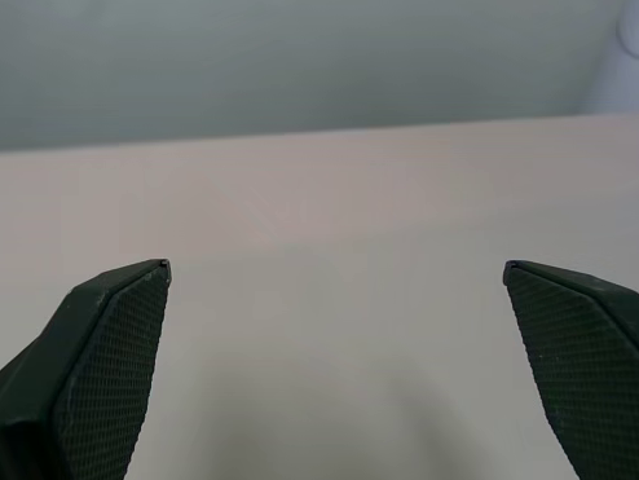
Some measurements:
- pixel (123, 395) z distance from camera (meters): 0.074
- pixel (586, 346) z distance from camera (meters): 0.079
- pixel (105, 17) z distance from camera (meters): 0.519
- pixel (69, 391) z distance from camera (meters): 0.059
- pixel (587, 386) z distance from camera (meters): 0.079
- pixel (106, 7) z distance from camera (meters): 0.515
